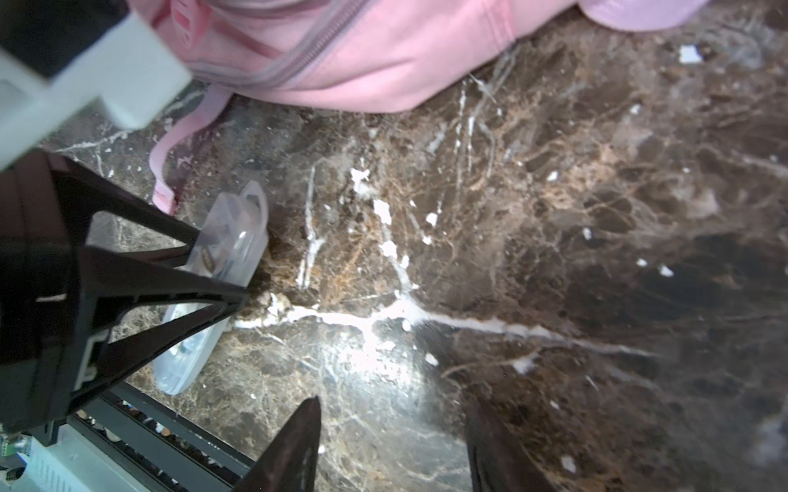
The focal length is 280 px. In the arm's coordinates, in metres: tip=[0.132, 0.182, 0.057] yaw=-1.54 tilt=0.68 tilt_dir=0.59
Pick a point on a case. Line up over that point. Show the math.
Case: at (226, 254)
Where the gripper would land: (426, 371)
Gap right in the picture ~ -0.104 m
Gap up in the picture ~ 0.056 m
Picture right, in the arm's axes = (cos(yaw), sin(yaw)) = (cos(-1.54), sin(-1.54)) = (0.031, -1.000)
Picture up, in the arm's axes = (-sin(yaw), cos(yaw)) = (1.000, 0.031)
Move = gap right * picture right + gap up * picture up = -0.104 * (0.031, -1.000) + 0.056 * (1.000, 0.031) = (0.053, 0.106) m
Target = tip + move = (0.132, 0.182) + (0.053, 0.106) = (0.185, 0.288) m
Distance to move = sqrt(0.053**2 + 0.106**2) = 0.119 m
Lined up before the move (within 0.02 m)? 0.119 >= 0.02, so no
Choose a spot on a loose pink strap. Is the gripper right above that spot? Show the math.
Loose pink strap: at (191, 125)
Where the gripper would land: (426, 371)
Gap right in the picture ~ -0.170 m
Gap up in the picture ~ 0.150 m
Picture right, in the arm's axes = (cos(yaw), sin(yaw)) = (cos(-1.54), sin(-1.54)) = (0.031, -1.000)
Picture up, in the arm's axes = (-sin(yaw), cos(yaw)) = (1.000, 0.031)
Move = gap right * picture right + gap up * picture up = -0.170 * (0.031, -1.000) + 0.150 * (1.000, 0.031) = (0.145, 0.175) m
Target = tip + move = (0.132, 0.182) + (0.145, 0.175) = (0.277, 0.357) m
Distance to move = sqrt(0.145**2 + 0.175**2) = 0.227 m
Lined up (within 0.02 m)? 0.227 >= 0.02, so no
